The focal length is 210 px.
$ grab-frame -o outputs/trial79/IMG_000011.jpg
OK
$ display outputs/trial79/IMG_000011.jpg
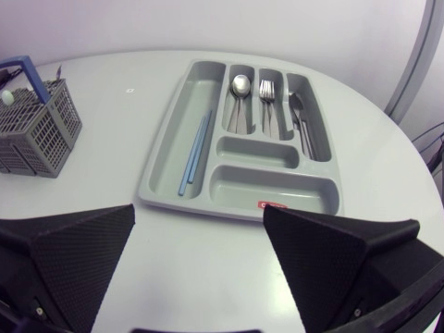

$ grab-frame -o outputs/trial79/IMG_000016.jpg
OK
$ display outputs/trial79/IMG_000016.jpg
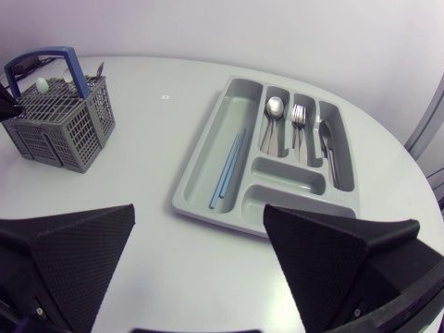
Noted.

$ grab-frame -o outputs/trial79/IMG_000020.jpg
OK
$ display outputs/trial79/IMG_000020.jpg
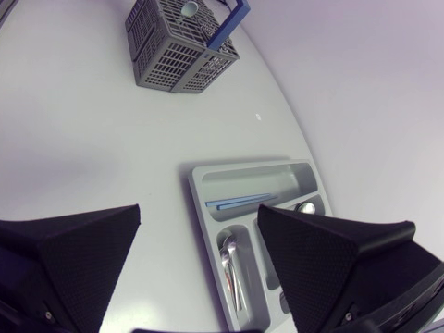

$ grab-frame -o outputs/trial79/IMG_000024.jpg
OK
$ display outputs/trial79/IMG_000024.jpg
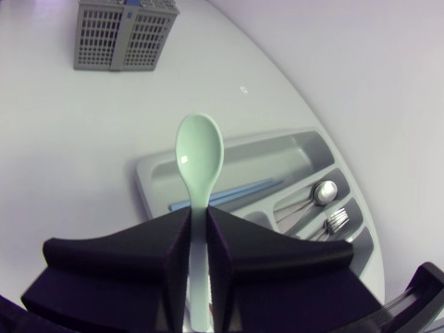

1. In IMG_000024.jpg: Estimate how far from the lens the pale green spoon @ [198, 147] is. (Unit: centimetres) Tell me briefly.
Estimated at 10.3 cm.
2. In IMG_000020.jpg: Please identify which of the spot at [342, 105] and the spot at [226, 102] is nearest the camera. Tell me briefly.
The spot at [226, 102], it seems.
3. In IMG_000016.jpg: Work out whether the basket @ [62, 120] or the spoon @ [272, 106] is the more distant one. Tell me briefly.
The spoon, I'd say.
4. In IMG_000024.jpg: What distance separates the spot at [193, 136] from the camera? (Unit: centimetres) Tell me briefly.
Somewhere near 10.4 cm.
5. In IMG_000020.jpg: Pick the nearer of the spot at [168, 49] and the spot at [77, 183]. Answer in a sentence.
Pretty sure it's the spot at [77, 183].
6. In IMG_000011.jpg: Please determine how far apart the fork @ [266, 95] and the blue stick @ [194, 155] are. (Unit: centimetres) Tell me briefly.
About 23.0 cm apart.
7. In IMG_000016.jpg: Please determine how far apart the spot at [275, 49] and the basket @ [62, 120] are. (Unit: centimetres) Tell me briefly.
About 62.5 cm.
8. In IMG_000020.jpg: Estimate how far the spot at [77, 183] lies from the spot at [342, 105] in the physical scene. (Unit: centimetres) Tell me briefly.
Just about 74.3 cm.
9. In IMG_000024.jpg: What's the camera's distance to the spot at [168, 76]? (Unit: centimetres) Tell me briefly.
Roughly 33.4 cm from the viewpoint.
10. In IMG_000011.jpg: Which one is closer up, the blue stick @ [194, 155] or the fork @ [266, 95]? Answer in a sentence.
The blue stick is closer to the camera.
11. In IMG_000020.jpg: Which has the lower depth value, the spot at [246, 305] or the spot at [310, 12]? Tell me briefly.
Should be the spot at [246, 305].
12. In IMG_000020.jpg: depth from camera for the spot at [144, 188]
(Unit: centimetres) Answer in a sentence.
That's 25.9 cm.
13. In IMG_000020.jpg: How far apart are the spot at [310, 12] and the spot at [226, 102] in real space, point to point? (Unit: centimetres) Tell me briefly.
Straight line: 58.8 cm.
